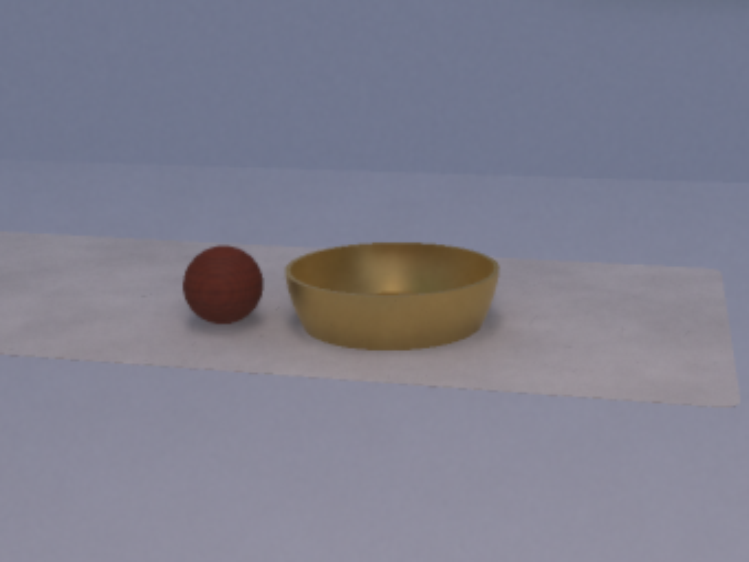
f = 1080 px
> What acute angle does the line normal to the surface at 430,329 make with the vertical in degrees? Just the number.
70
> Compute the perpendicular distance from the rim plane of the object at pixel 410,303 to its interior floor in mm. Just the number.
26
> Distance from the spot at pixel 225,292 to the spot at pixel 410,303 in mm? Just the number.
98
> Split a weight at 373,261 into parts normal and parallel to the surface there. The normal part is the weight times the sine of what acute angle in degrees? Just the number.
13
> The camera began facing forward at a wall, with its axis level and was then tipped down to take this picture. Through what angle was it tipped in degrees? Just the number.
15
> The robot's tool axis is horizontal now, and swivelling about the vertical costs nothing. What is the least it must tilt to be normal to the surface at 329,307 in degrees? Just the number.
12
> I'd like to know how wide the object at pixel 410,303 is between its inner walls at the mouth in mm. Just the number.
104
